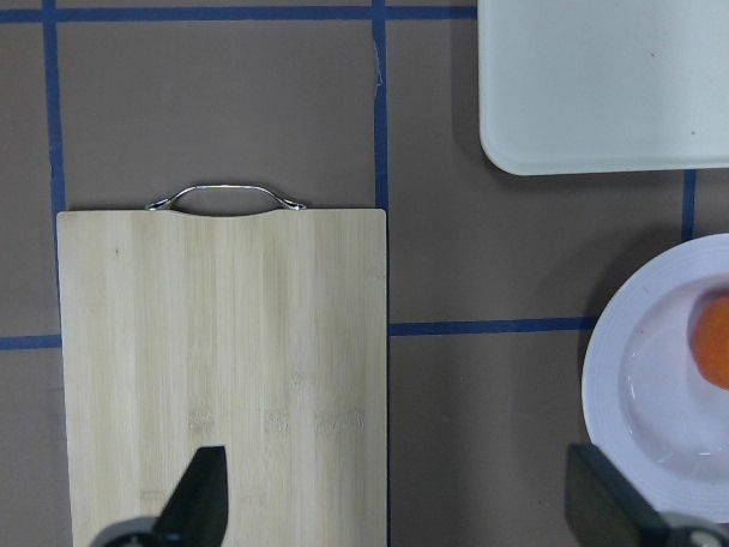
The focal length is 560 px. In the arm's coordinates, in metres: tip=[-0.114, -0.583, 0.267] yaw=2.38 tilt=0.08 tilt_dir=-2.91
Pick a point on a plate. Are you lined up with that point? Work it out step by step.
Plate: at (658, 420)
Where the gripper would land: (352, 321)
Error right in the picture ≈ 0.241 m
Error up in the picture ≈ -0.085 m
Picture right, in the arm's axes = (cos(yaw), sin(yaw)) = (cos(2.38), sin(2.38)) = (-0.724, 0.690)
Picture up, in the arm's axes = (-sin(yaw), cos(yaw)) = (-0.690, -0.724)
Move = error right × picture right + error up × picture up = 0.241 × (-0.724, 0.690) + (-0.085) × (-0.690, -0.724) = (-0.116, 0.228) m
Goal = tip + move = (-0.114, -0.583) + (-0.116, 0.228) = (-0.230, -0.355) m
Distance to move = √((-0.116)² + 0.228²) = 0.256 m
Lined up (within 0.02 m)? 0.256 ≥ 0.02, so no
